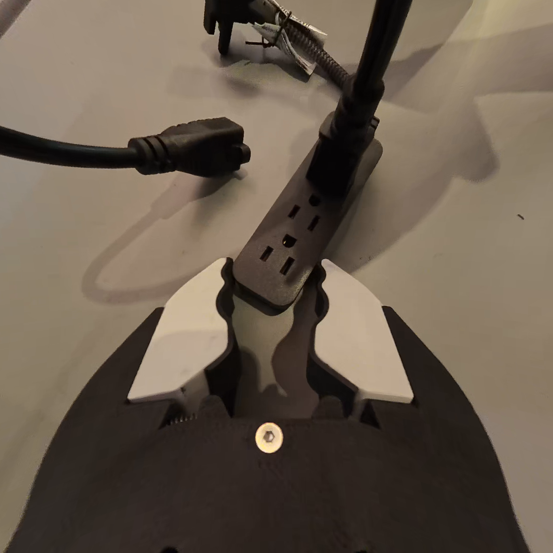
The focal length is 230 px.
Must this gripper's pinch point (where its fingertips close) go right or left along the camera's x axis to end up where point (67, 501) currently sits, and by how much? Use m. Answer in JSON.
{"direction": "left", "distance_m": 0.040}

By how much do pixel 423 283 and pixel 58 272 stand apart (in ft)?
0.753

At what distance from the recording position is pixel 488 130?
170mm

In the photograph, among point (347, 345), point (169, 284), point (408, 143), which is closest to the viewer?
point (347, 345)

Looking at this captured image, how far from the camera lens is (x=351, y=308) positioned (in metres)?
0.090

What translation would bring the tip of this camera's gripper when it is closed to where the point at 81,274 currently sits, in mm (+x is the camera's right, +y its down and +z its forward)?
(-122, 8, 2)

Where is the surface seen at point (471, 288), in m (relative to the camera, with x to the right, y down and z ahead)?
(0.121, 0.007, 0.144)

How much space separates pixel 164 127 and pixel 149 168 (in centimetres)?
8.0

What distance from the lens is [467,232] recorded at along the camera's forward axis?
0.153 m

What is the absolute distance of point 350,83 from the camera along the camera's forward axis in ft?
0.287

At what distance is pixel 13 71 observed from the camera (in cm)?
18.2

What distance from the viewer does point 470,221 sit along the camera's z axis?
0.154 m

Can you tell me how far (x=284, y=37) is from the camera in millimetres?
166

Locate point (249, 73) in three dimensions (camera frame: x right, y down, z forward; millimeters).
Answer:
(-21, -160, 183)

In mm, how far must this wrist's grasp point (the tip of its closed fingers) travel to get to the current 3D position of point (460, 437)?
110

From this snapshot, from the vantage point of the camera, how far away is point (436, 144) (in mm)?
168

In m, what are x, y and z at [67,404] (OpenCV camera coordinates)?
(-0.116, 0.071, 0.129)

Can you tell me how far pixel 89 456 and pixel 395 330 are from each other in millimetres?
90

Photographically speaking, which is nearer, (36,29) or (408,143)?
(408,143)

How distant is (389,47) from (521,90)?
7.87 inches

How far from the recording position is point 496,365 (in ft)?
0.439

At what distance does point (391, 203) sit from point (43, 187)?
23.8 cm

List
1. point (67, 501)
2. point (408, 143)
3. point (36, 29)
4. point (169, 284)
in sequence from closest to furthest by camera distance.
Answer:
1. point (67, 501)
2. point (169, 284)
3. point (408, 143)
4. point (36, 29)

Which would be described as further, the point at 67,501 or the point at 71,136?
the point at 71,136

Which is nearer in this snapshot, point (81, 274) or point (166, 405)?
point (166, 405)

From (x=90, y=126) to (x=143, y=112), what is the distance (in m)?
0.040

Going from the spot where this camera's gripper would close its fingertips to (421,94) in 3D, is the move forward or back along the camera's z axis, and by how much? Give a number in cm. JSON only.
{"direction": "forward", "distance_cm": 3.4}
